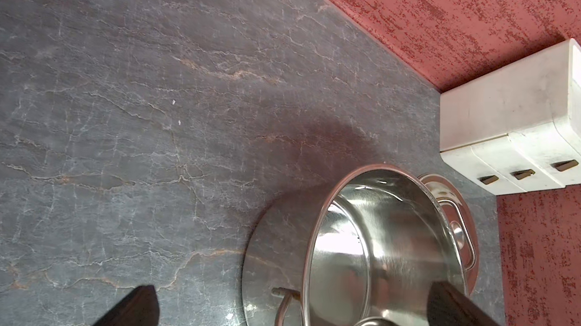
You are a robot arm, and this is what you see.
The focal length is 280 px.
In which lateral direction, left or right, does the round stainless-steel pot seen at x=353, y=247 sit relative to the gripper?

right

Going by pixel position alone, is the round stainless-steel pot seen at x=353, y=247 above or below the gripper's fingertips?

above

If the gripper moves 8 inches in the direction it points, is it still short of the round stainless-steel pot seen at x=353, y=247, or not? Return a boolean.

true

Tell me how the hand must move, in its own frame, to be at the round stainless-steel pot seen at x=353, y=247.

right: 4.2 inches; down: 11.8 inches; forward: 11.7 inches

